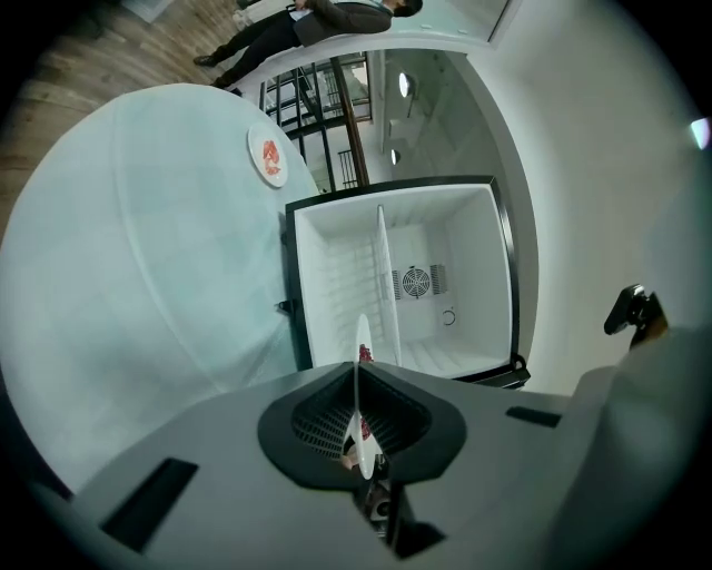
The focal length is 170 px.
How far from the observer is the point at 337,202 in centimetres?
31.7

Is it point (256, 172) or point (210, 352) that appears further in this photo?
point (256, 172)

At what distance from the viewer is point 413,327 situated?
485mm

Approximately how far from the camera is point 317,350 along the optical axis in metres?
0.34

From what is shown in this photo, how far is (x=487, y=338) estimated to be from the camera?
0.31m

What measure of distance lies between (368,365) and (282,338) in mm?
266

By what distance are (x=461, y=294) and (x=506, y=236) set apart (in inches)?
8.65

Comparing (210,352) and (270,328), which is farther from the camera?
(270,328)

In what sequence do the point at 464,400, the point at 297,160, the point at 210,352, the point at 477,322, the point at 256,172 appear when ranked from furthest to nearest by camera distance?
the point at 297,160, the point at 477,322, the point at 256,172, the point at 210,352, the point at 464,400

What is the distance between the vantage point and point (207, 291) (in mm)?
170

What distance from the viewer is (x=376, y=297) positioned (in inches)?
20.02

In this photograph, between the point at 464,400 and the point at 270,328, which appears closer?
the point at 464,400

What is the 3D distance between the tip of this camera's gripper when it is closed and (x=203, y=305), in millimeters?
196

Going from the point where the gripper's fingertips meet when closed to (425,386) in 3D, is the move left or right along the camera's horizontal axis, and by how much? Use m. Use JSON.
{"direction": "right", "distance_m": 0.026}

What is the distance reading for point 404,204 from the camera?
1.118 feet

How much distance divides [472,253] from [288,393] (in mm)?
445

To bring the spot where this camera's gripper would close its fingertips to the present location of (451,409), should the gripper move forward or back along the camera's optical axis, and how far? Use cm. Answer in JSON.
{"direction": "back", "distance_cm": 6.1}

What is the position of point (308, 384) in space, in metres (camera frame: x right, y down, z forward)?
(-0.022, 0.052, 0.075)

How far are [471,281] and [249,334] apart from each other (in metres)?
0.49

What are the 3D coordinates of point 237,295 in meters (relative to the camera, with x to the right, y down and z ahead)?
(-0.170, 0.022, 0.219)

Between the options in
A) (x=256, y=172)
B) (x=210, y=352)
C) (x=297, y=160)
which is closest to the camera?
(x=210, y=352)

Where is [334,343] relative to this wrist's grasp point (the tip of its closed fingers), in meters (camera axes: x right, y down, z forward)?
(-0.061, 0.119, 0.334)

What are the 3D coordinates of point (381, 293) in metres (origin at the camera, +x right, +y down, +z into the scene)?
(0.084, 0.039, 0.507)

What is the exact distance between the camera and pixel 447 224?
0.44 metres

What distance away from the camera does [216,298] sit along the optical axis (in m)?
0.18

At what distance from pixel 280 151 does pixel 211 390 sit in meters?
0.50

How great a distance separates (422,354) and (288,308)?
0.32 meters
